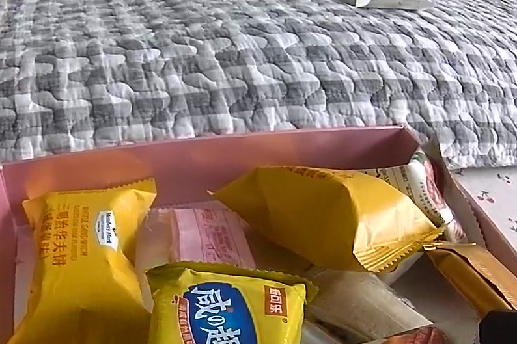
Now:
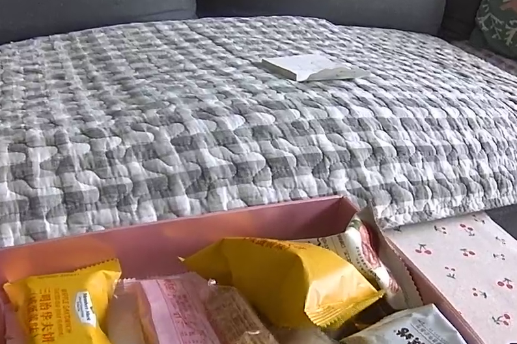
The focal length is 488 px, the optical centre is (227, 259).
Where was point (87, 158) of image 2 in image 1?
[121, 69]
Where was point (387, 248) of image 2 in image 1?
[452, 187]
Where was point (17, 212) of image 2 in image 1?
[39, 126]
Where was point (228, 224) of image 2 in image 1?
[272, 148]
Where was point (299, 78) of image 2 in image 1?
[359, 3]
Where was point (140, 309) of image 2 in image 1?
[171, 238]
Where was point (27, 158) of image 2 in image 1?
[54, 69]
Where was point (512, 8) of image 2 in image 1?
out of view
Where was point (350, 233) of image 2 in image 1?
[414, 166]
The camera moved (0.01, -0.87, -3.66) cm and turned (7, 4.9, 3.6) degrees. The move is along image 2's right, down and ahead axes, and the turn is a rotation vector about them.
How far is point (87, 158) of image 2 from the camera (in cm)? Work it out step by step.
Same point in image 1: (121, 69)
Lens distortion: too large to triangulate
Depth ~ 34.0 cm
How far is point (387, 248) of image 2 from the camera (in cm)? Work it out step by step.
Same point in image 1: (452, 187)
Lens distortion: too large to triangulate
Depth ~ 29.5 cm
